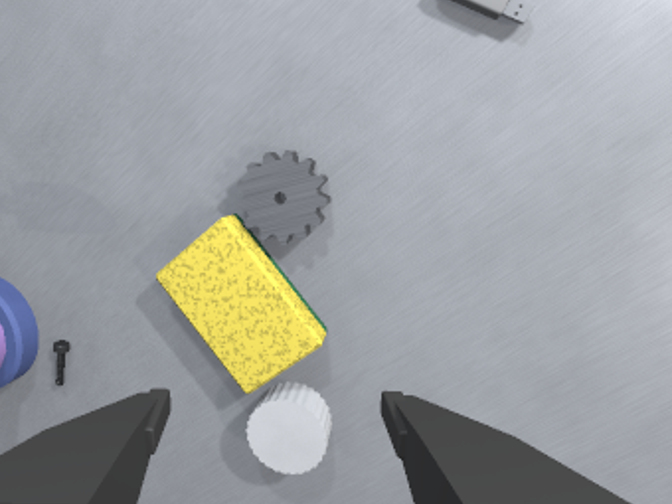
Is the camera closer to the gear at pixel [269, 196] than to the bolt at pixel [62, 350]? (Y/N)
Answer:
Y.
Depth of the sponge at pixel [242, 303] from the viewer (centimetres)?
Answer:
About 27.5 centimetres.
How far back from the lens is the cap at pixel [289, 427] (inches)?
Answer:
The depth is 11.3 inches.
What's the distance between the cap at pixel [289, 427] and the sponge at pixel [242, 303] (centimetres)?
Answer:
Roughly 8.3 centimetres.
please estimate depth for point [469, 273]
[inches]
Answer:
Somewhere near 11.1 inches.
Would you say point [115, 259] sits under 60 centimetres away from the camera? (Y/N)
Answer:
Y.
